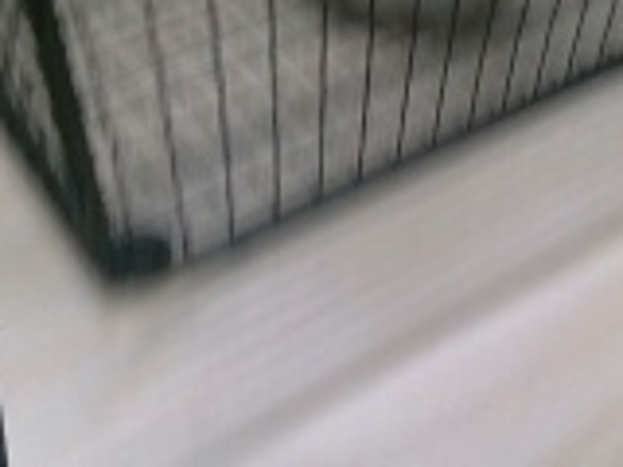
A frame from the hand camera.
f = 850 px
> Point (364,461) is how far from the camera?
Measured from the camera, point (364,461) is 20.6 centimetres away.
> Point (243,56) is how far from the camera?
Measured from the camera, point (243,56) is 30.7 centimetres away.
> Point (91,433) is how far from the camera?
Measured from the camera, point (91,433) is 21.1 centimetres away.
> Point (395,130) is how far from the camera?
Measured from the camera, point (395,130) is 28.1 centimetres away.
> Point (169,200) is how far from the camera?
Measured from the camera, point (169,200) is 26.1 centimetres away.
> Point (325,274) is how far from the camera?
Measured from the camera, point (325,274) is 24.5 centimetres away.
